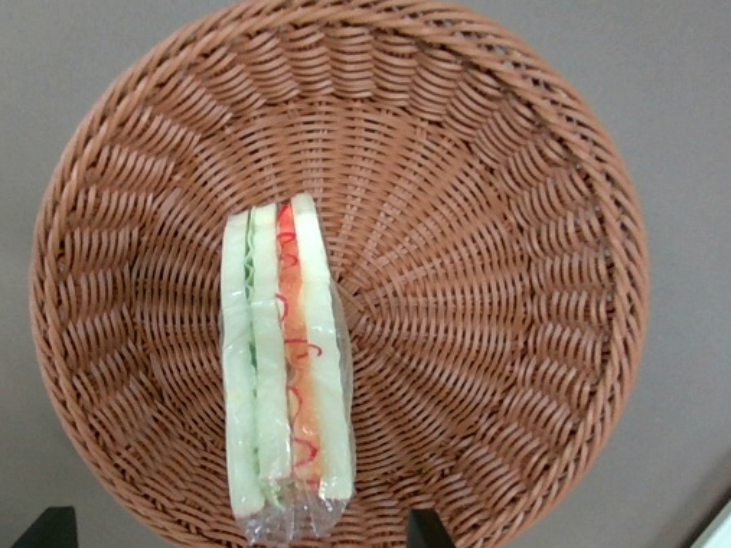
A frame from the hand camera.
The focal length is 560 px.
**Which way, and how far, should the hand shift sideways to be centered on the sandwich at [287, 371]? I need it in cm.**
1.2 cm right

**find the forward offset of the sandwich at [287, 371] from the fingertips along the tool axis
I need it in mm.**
74 mm

